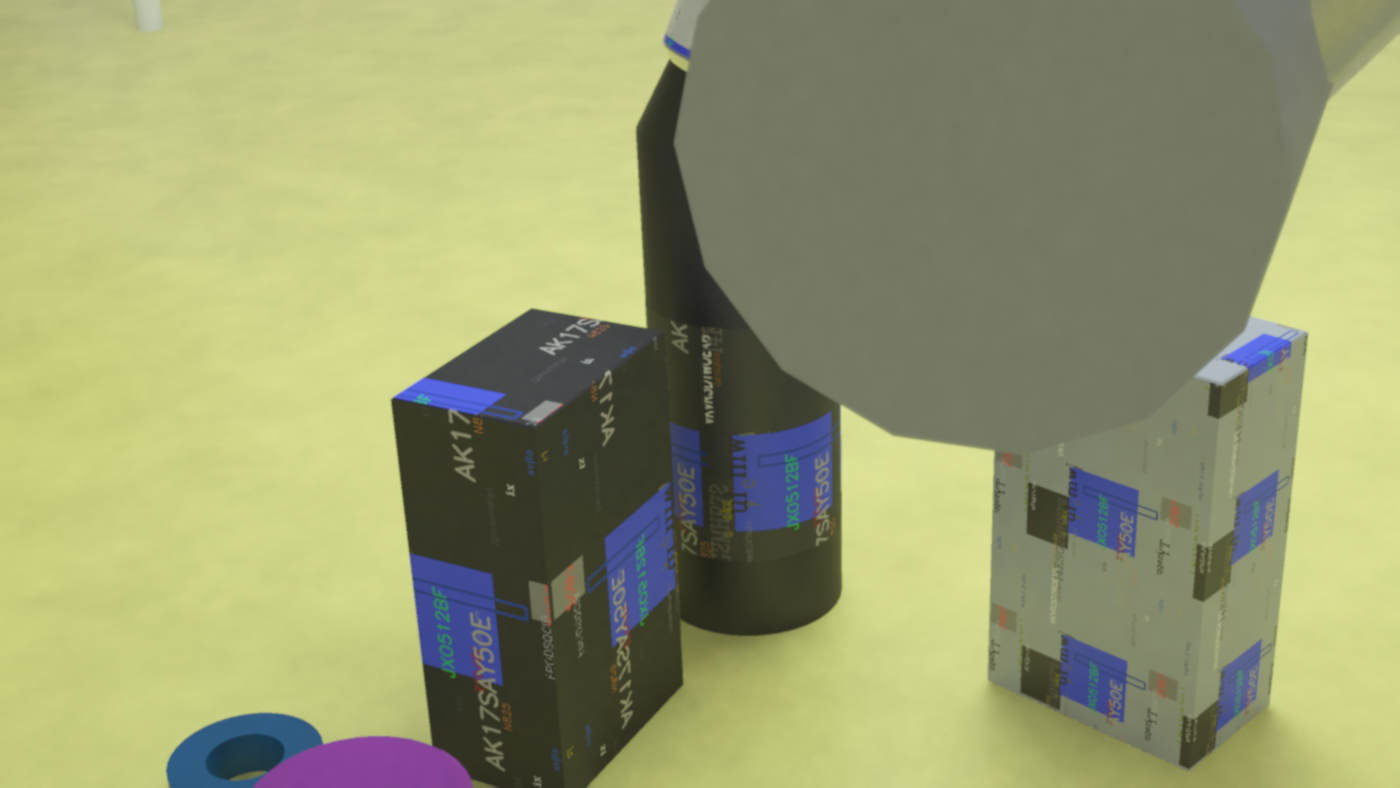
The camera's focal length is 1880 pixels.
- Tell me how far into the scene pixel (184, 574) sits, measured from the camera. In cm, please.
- 94.6 cm
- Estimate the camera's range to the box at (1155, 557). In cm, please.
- 74.0 cm
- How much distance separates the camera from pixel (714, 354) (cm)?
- 81.5 cm
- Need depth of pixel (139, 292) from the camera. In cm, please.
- 130.9 cm
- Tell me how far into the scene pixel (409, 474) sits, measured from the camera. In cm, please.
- 72.7 cm
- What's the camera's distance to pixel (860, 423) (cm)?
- 107.3 cm
